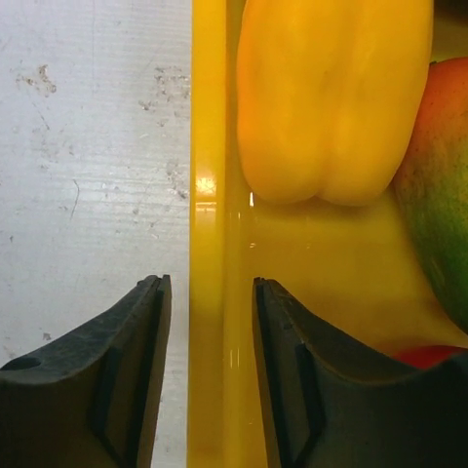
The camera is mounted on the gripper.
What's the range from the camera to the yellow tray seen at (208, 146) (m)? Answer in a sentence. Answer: The yellow tray seen at (208, 146) is at a depth of 0.141 m.
